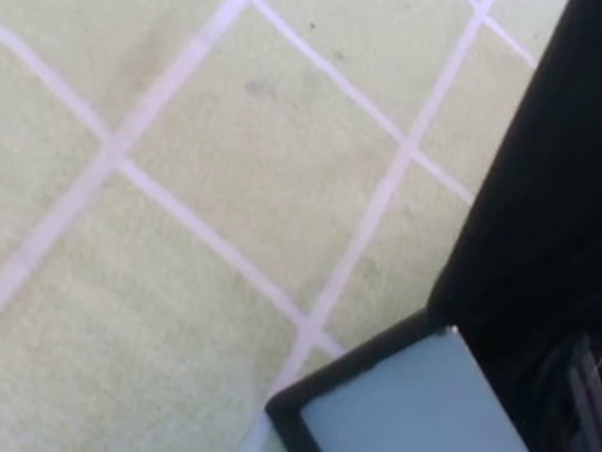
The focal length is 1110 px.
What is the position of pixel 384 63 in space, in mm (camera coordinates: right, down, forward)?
(15, -29, 200)

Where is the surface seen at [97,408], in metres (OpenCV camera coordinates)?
(-0.025, 0.023, 0.137)

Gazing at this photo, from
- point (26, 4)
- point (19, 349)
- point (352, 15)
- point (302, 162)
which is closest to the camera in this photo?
point (19, 349)

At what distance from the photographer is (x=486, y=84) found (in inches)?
8.52

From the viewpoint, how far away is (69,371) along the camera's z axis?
0.450 feet

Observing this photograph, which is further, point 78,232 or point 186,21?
point 186,21

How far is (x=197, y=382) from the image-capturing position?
0.148 m

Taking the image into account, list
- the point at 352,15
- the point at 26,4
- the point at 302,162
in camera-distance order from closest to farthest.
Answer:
the point at 26,4 < the point at 302,162 < the point at 352,15

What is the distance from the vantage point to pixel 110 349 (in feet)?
0.465

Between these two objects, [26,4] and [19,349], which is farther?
[26,4]

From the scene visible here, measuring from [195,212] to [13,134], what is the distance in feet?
0.092

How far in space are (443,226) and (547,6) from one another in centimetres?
7.6

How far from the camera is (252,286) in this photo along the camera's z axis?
0.161 metres

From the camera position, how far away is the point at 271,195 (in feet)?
0.559

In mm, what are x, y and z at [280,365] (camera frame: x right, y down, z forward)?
(-3, 20, 158)

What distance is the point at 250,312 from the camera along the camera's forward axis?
15.8 centimetres

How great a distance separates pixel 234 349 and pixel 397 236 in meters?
0.042

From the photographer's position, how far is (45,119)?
15.0 cm

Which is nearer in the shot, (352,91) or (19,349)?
(19,349)

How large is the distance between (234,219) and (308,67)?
0.120 ft

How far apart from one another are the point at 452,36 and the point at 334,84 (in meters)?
0.038

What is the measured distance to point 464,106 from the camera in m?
0.209

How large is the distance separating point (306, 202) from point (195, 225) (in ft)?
0.074
